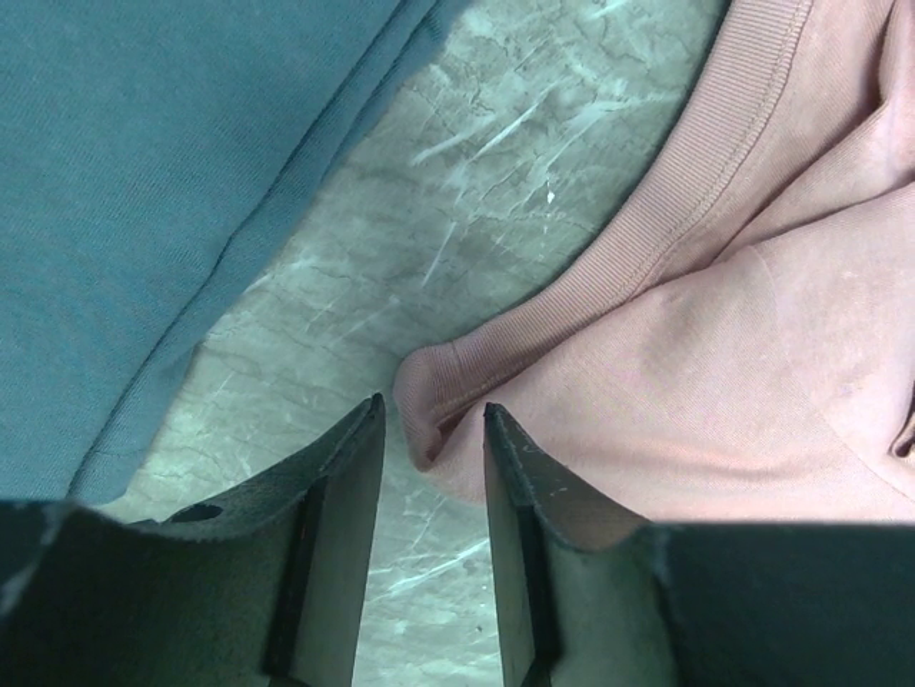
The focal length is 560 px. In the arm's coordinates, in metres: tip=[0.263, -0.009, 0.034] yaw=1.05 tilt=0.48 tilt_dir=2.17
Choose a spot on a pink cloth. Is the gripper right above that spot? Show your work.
Pink cloth: at (716, 365)
Spot straight below the gripper: (421, 378)
Error right in the image ≈ 0.086 m
Error up in the image ≈ 0.004 m
Image right, in the arm's axes = (cos(yaw), sin(yaw)) = (cos(1.05), sin(1.05)) = (0.498, 0.867)
Image up, in the arm's axes = (-sin(yaw), cos(yaw)) = (-0.867, 0.498)
Move = error right × image right + error up × image up = 0.086 × (0.498, 0.867) + 0.004 × (-0.867, 0.498) = (0.039, 0.077) m
Goal = tip + move = (0.263, -0.009) + (0.039, 0.077) = (0.302, 0.068) m
Length of the move = √(0.039² + 0.077²) = 0.086 m
Lined up (within 0.02 m)? 0.086 ≥ 0.02, so no
